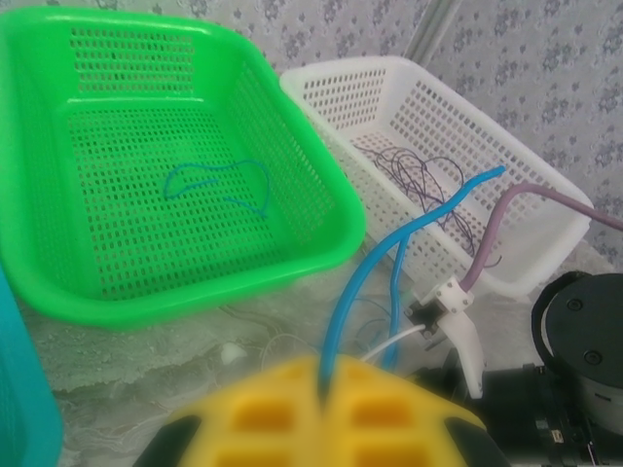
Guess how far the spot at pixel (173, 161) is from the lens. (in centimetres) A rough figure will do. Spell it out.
Forty-four centimetres.
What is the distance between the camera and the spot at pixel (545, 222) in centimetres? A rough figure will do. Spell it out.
Forty-nine centimetres.
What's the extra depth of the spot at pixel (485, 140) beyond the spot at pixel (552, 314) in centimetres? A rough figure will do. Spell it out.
Thirty-five centimetres.
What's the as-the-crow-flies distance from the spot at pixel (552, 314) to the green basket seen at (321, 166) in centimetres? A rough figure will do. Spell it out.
Twenty-four centimetres.
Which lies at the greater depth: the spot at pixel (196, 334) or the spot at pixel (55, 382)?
The spot at pixel (196, 334).
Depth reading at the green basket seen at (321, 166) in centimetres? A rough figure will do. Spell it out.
Thirty-seven centimetres.
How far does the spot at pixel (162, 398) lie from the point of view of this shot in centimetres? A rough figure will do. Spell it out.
Twenty-nine centimetres.
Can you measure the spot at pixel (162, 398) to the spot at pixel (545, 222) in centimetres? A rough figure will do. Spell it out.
Forty-eight centimetres.
